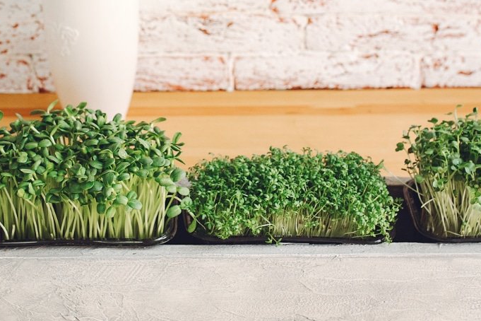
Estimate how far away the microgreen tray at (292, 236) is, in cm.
107.7
